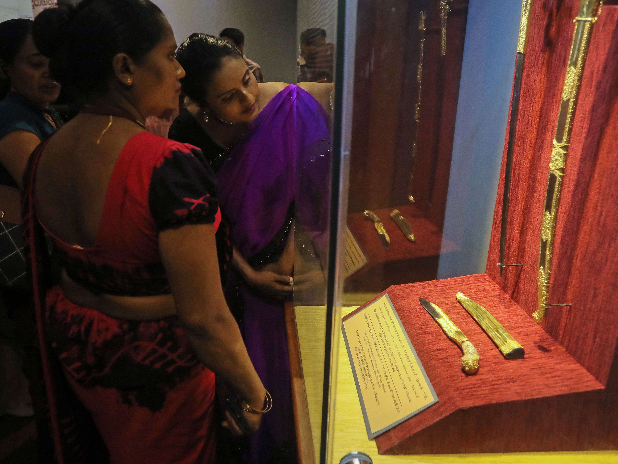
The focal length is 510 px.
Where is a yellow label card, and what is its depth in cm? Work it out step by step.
Position in the image: (385, 368)
Endpoints: (369, 304), (398, 423)
Apparent size = √((398 - 369)² + (423 - 304)²) = 122 px
Actual size ≈ 21.7 cm
Depth = focal length · actual size / apparent size = 510 · 21.7 / 122 = 90.7 cm
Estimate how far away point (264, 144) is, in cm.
125.3
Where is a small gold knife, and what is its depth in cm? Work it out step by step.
Position in the image: (455, 337)
Endpoints: (424, 298), (478, 370)
Apparent size = √((478 - 424)² + (370 - 298)²) = 90 px
Actual size ≈ 15.8 cm
Depth = focal length · actual size / apparent size = 510 · 15.8 / 90 = 89.5 cm
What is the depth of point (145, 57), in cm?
78.7
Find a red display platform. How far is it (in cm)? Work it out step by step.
Position in the image: (492, 379)
Endpoints: (381, 294), (575, 443)
Apparent size = √((575 - 381)² + (443 - 294)²) = 245 px
Actual size ≈ 38.3 cm
Depth = focal length · actual size / apparent size = 510 · 38.3 / 245 = 79.7 cm
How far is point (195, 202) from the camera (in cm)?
73.9
